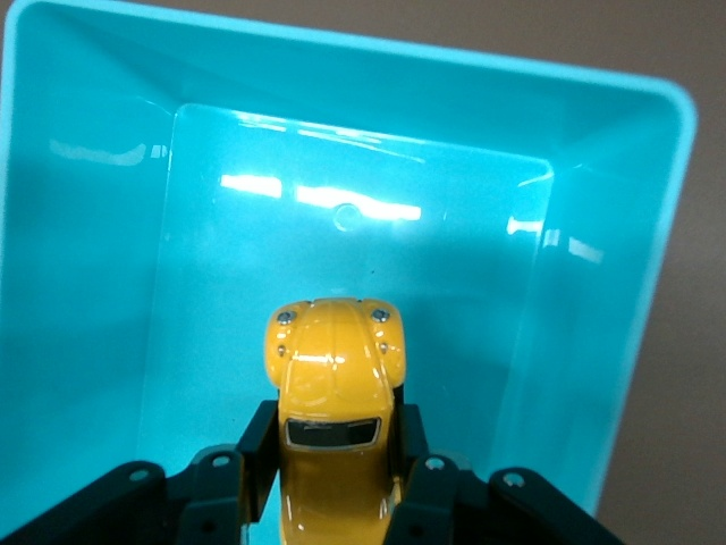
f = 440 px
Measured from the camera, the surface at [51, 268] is 0.19m away.
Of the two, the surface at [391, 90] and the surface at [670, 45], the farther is the surface at [670, 45].
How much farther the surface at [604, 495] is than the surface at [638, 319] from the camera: 0.10m.
